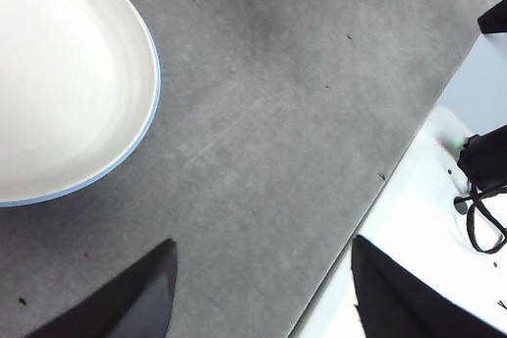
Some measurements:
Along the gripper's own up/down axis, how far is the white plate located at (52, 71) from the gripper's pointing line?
Up: 9 millimetres

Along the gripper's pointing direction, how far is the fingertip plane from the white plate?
204 millimetres

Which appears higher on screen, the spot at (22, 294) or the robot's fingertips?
The robot's fingertips

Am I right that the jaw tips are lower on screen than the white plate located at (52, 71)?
Yes

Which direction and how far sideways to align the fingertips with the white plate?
Left: 149 millimetres

